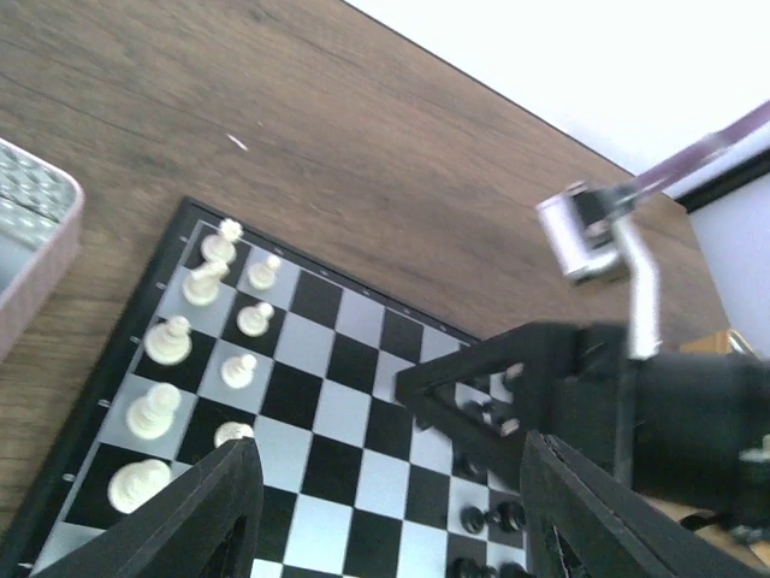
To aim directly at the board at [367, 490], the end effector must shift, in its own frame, down.
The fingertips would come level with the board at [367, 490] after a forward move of 0.12 meters.
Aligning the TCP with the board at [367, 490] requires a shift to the left.
